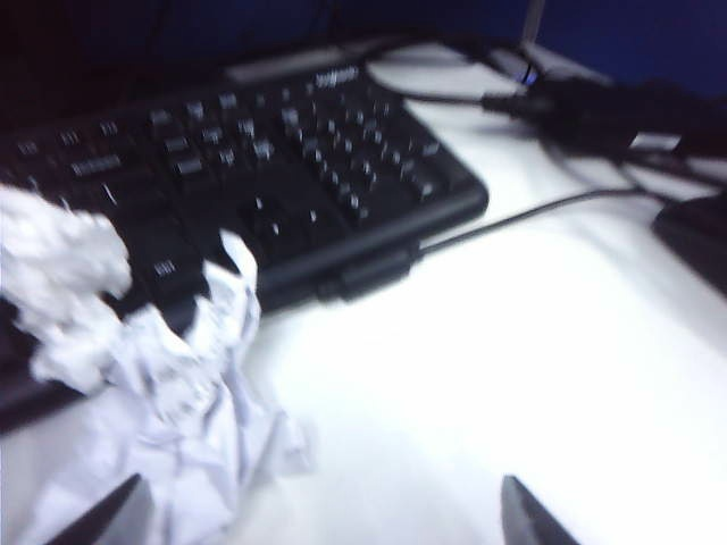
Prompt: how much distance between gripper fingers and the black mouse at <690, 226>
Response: Close to 235 millimetres.

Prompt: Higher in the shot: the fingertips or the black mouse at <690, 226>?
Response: The black mouse at <690, 226> is higher in the shot.

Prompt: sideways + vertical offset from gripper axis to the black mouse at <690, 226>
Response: You'd move 162 millimetres to the right and 23 millimetres down.

